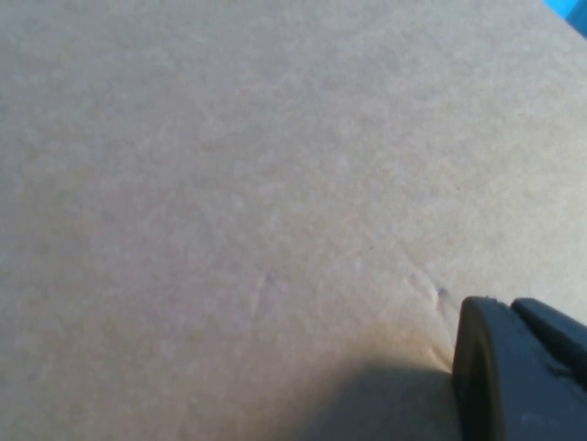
Camera-to-point x=44, y=361 range?
1) 9.1 centimeters 2) 15.4 centimeters
1

nearer the camera? point x=567, y=68 or point x=105, y=62
1) point x=567, y=68 2) point x=105, y=62
2

How far does point x=392, y=188 lie from the point of view of this shot?
1) 7.2 centimeters 2) 13.0 centimeters
2

Distance, point x=44, y=361 to point x=370, y=252?
1) 11.5 centimeters 2) 6.5 centimeters
2

How far off is point x=567, y=68 from point x=296, y=258?
1) 12.2 centimeters 2) 8.6 centimeters
1

